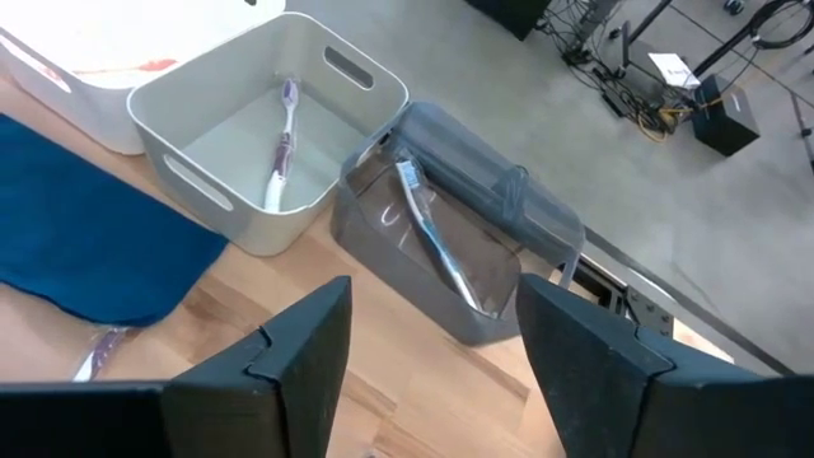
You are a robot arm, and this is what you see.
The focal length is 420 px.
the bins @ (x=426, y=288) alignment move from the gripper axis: 0.6 cm right, 10.4 cm down
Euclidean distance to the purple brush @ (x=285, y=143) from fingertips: 31.5 cm
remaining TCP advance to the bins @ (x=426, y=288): 19.2 cm
